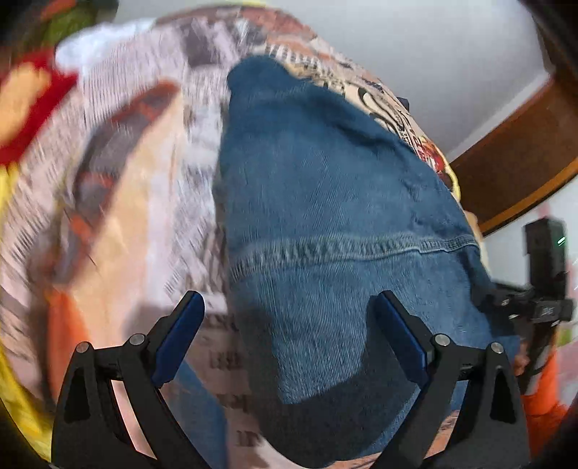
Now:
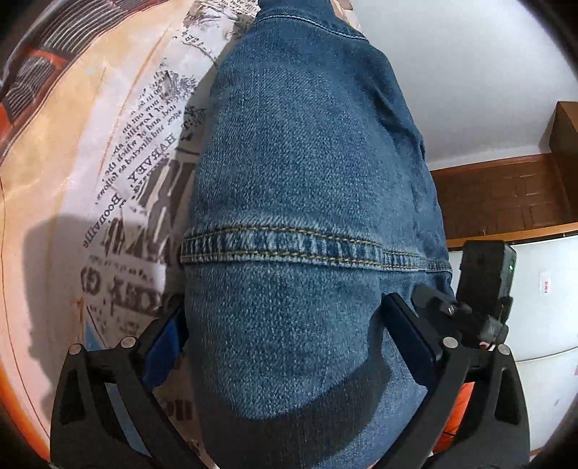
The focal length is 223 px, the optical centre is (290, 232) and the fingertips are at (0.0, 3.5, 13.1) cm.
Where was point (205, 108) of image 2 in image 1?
[217, 187]
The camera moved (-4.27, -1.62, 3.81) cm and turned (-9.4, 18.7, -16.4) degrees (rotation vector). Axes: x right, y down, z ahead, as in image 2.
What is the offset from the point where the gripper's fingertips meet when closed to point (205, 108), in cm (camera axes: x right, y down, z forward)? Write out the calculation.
Same point in image 1: (217, 187)
Lens distortion: too large to triangulate
Depth: about 11.1 cm
Right of the camera: about -5.1 cm
Down from the camera: about -7.4 cm
From the fingertips = (right, down, depth) - fingertips = (-5.1, -7.4, 11.1) - (0.0, 3.5, 13.1) = (-5.1, -10.9, -2.0) cm
Between the fingers? no
